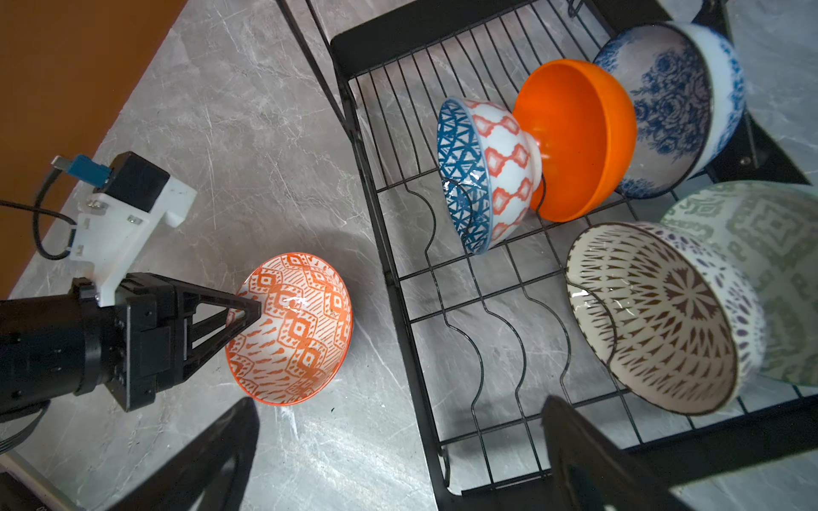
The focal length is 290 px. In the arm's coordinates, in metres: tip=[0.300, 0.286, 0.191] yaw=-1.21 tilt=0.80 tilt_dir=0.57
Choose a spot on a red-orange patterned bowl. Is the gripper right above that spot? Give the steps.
Red-orange patterned bowl: at (285, 355)
Going straight down, the gripper lands at: (439, 369)
Gap right in the picture ≈ -0.145 m
Gap up in the picture ≈ 0.012 m
Picture right, in the arm's axes = (cos(yaw), sin(yaw)) = (cos(-1.21), sin(-1.21)) = (0.353, -0.936)
Picture up, in the arm's axes = (-sin(yaw), cos(yaw)) = (0.936, 0.353)
Move = gap right × picture right + gap up × picture up = -0.145 × (0.353, -0.936) + 0.012 × (0.936, 0.353) = (-0.040, 0.140) m
Target = tip + move = (0.300, 0.286) + (-0.040, 0.140) = (0.260, 0.426) m
Length of the move = √((-0.040)² + 0.140²) = 0.146 m
Lined up (within 0.02 m)? 0.146 ≥ 0.02, so no
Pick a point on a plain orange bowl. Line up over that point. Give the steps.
Plain orange bowl: at (575, 107)
Going straight down, the gripper lands at: (439, 369)
Gap right in the picture ≈ 0.116 m
Gap up in the picture ≈ 0.174 m
Picture right, in the arm's axes = (cos(yaw), sin(yaw)) = (cos(-1.21), sin(-1.21)) = (0.353, -0.936)
Picture up, in the arm's axes = (-sin(yaw), cos(yaw)) = (0.936, 0.353)
Move = gap right × picture right + gap up × picture up = 0.116 × (0.353, -0.936) + 0.174 × (0.936, 0.353) = (0.204, -0.047) m
Target = tip + move = (0.300, 0.286) + (0.204, -0.047) = (0.504, 0.239) m
Length of the move = √(0.204² + (-0.047)²) = 0.209 m
Lined up to begin with (within 0.02 m)? 0.209 ≥ 0.02, so no
